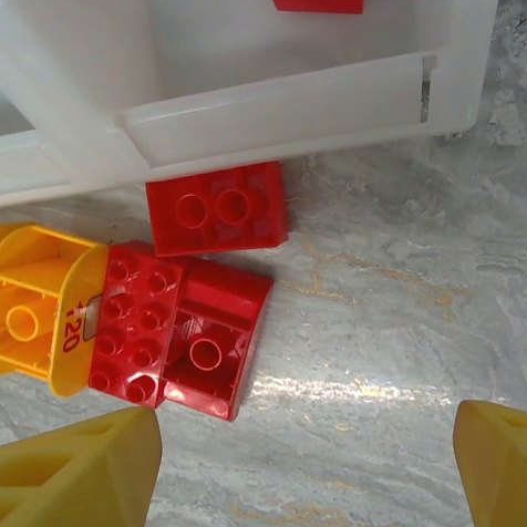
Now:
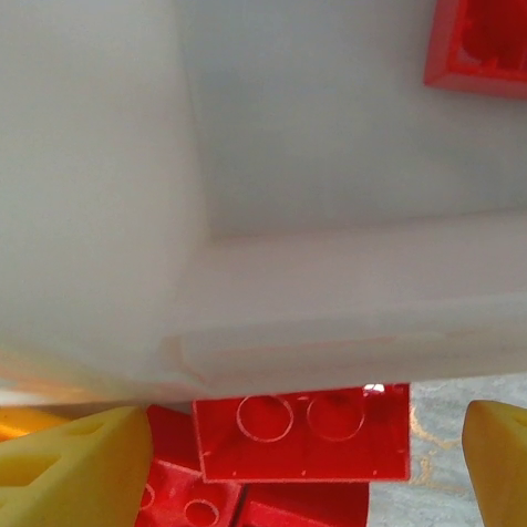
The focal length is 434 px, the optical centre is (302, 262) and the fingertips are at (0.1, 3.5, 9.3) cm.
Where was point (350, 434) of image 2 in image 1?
[241, 218]
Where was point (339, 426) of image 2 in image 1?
[235, 215]
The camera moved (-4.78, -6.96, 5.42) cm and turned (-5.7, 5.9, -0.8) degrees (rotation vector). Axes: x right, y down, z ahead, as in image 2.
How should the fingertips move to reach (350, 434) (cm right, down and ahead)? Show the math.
Match in image 1: (241, 218)
Lens distortion: small
Corrected for the turn = (241, 218) rotated by (5.7, -5.9, 0.8) degrees = (194, 171)
Parallax in y = 171 - 434 = -263 px
Pixels from centre = 171 - 262 = -91 px
Depth = (focal length * move down - pixels from centre * move ahead) / parallax = (434 * (-6.96) - (-91) * 5.42) / (-263) = (-3020.64 - (-493.22)) / (-263) = -2527.42 / (-263) = 9.6 cm
Right of the camera = (x - centre x) * depth / focal length = (350 - 302) * 9.6 / 434 = 1.1 cm
Down from the camera = (y - centre y) * depth / focal length = (434 - 262) * 9.6 / 434 = 3.8 cm
Offset = (right, down, depth) - fingertips = (1.1, 3.8, 9.6) - (0.1, 3.5, 9.3) = (1.0, 0.3, 0.3) cm
Is that point where the fingertips would close? yes
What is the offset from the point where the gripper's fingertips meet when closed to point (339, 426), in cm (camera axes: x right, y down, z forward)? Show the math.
Match in image 1: (235, 215)
Lens distortion: small
Corrected for the turn = (235, 215) rotated by (5.7, -5.9, 0.8) degrees = (188, 168)
Parallax in y = 168 - 426 = -258 px
Pixels from centre = 168 - 262 = -94 px
Depth = (focal length * move down - pixels from centre * move ahead) / parallax = (434 * (-6.96) - (-94) * 5.42) / (-258) = (-3020.64 - (-509.48)) / (-258) = -2511.16 / (-258) = 9.7 cm
Right of the camera = (x - centre x) * depth / focal length = (339 - 302) * 9.7 / 434 = 0.8 cm
Down from the camera = (y - centre y) * depth / focal length = (426 - 262) * 9.7 / 434 = 3.7 cm
Offset = (right, down, depth) - fingertips = (0.8, 3.7, 9.7) - (0.1, 3.5, 9.3) = (0.7, 0.2, 0.4) cm
Is that point where the fingertips would close? yes
